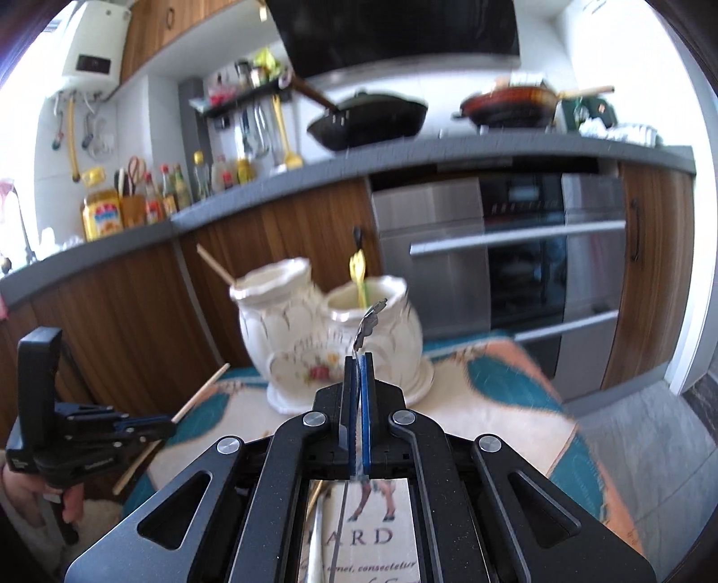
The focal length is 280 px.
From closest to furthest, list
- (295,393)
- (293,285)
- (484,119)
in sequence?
1. (293,285)
2. (295,393)
3. (484,119)

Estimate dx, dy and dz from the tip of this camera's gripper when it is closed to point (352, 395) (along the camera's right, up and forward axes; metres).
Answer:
(-0.003, 0.002, -0.037)

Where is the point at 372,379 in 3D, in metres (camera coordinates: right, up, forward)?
(0.005, -0.031, 0.099)

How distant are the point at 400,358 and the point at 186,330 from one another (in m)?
0.562

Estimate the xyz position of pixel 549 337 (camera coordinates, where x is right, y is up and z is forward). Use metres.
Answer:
(0.404, -0.086, 0.481)

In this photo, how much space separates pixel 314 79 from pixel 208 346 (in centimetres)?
98.8

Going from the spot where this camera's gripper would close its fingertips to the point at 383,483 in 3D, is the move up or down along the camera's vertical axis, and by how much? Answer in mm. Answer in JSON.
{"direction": "down", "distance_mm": 111}

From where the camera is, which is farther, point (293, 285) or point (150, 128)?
point (150, 128)

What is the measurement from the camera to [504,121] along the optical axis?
22.32 inches

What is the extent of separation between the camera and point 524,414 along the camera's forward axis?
20.2 cm

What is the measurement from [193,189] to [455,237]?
40.77 inches

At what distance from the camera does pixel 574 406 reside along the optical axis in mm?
586

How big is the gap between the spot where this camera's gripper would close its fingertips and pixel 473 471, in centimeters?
7.6

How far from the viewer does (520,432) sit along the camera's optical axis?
0.185 m

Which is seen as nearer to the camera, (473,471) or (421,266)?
(473,471)

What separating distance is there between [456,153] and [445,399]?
38.2 cm

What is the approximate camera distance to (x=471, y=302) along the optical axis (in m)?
0.523

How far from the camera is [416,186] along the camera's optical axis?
0.461 m

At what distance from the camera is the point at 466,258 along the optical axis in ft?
1.612

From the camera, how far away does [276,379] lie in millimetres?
247

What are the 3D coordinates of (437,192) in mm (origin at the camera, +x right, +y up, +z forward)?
(140, 186, 457)

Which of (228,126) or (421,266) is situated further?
(228,126)

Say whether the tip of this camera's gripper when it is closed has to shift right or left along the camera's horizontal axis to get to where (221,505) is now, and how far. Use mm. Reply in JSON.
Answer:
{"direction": "left", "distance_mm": 31}

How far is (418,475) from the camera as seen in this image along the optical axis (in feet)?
0.180

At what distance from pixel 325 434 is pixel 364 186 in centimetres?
46.4

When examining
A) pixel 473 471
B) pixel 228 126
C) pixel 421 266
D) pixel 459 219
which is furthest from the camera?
pixel 228 126

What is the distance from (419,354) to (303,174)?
1.211 ft
